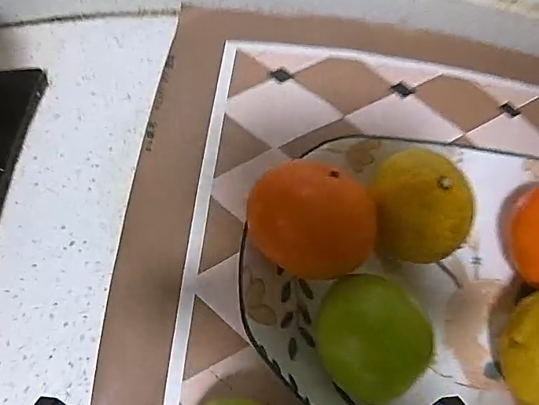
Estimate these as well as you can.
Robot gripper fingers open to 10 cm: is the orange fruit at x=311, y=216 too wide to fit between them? No.
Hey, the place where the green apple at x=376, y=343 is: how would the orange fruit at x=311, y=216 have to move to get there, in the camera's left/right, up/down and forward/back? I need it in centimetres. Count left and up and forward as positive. (-2.8, -5.5, -0.6)
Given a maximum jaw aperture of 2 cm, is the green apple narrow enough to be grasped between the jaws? No.
